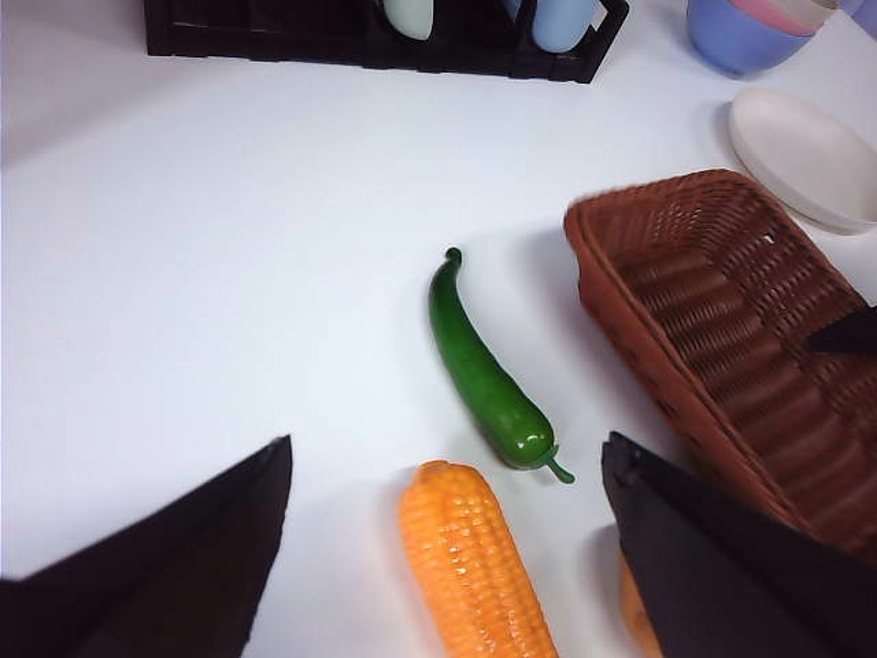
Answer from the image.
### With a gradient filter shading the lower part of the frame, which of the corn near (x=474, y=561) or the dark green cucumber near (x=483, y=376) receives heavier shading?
the corn

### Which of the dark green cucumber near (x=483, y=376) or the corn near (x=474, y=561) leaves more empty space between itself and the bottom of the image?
the dark green cucumber

